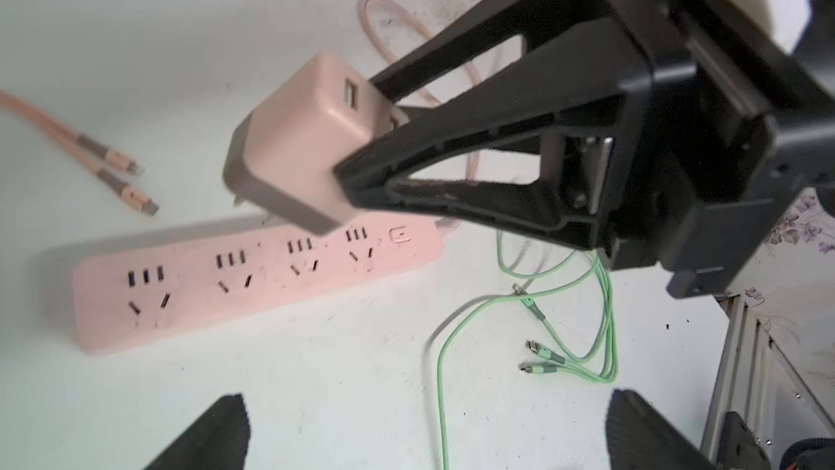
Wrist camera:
Starting at the camera, which would the arm touch after the shorter straight move, the pink charger adapter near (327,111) or the pink power strip?
Answer: the pink charger adapter
If a lamp at the camera lit two equally pale objects, which would get less light, the pink charger adapter or the pink power strip?
Answer: the pink power strip
Nudging the pink power strip so it sits nearer the image's vertical centre line means moving it which way, left or right?
Answer: right
If you flipped this picture across its vertical axis, on which side of the pink charger adapter would the pink power strip be: right or left?
Answer: right
